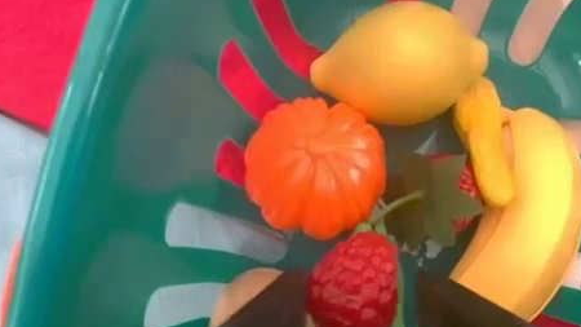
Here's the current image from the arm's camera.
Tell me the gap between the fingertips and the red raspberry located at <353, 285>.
12 mm
